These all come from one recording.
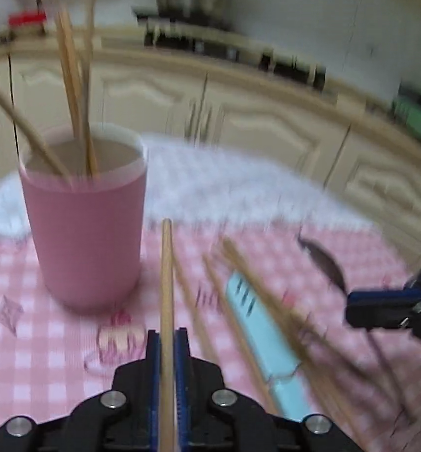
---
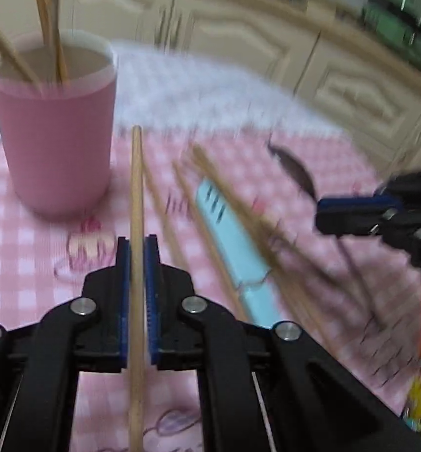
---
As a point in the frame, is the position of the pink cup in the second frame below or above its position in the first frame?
above
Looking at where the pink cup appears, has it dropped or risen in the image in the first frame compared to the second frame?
dropped
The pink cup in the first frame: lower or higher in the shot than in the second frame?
lower
